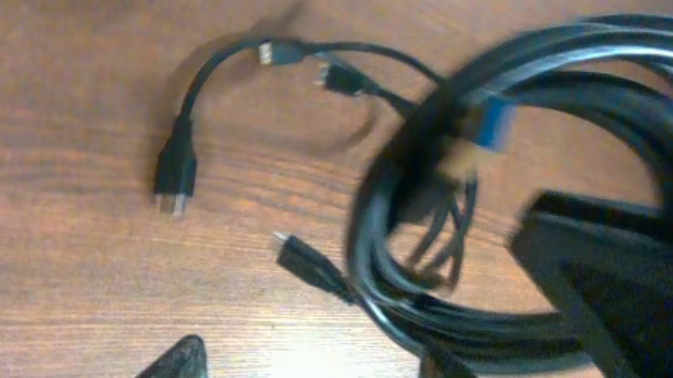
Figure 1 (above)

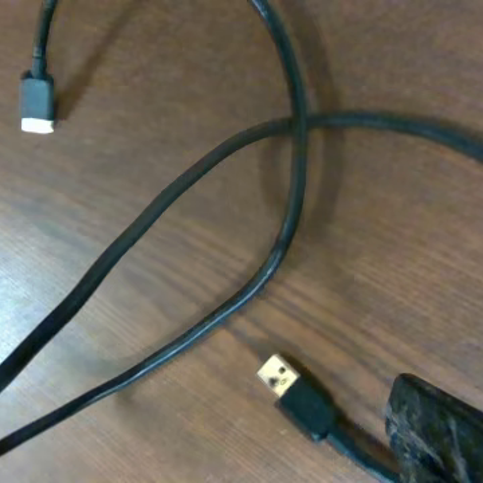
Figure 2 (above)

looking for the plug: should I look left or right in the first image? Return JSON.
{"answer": "left"}
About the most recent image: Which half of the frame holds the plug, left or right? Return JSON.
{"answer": "left"}
